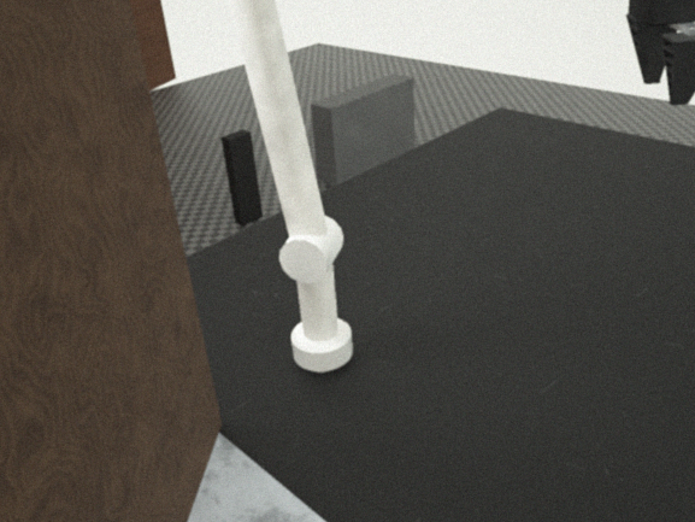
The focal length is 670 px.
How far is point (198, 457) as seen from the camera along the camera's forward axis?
2.079 ft

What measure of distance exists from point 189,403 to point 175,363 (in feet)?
0.179

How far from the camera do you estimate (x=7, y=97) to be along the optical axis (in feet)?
1.141

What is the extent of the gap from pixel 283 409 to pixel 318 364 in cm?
6.8

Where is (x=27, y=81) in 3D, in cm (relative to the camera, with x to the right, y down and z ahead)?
(-17.5, -9.8, 36.5)

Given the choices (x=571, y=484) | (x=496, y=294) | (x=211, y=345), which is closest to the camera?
(x=571, y=484)

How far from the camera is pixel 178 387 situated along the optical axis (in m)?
0.586

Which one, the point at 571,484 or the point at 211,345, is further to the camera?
the point at 211,345

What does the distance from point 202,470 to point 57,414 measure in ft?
0.921

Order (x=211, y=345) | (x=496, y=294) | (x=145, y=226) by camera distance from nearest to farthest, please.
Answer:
(x=145, y=226) < (x=211, y=345) < (x=496, y=294)

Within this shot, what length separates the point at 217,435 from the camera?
69.3 cm

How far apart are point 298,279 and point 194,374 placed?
0.503 feet

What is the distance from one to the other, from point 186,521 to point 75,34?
41.9cm

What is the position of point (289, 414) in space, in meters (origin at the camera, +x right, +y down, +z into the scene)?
(-0.062, 0.164, 0.715)

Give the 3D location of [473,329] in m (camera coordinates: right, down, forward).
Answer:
(0.156, 0.085, 0.821)

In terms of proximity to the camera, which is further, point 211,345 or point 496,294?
point 496,294

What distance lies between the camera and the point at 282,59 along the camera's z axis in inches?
24.30

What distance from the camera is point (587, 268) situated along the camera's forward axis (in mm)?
925

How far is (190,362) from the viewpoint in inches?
24.25

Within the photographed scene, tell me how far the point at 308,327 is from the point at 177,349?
203 millimetres

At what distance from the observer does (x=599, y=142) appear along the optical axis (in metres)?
1.317

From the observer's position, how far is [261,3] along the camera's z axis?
0.589 m
